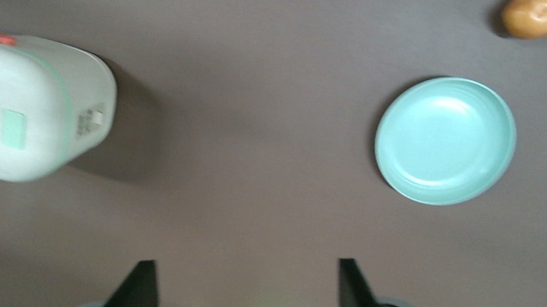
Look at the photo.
Describe the move, relative to the hand, that would put the fingertips at the pale green button at 12,119.

left by 290 mm / up by 44 mm / forward by 249 mm

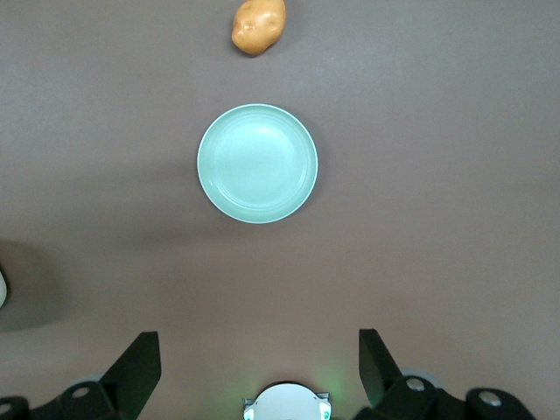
Describe the move, relative to the hand, that would put the fingertips at the mint-green plate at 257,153.

left by 36 mm / up by 95 mm / forward by 424 mm

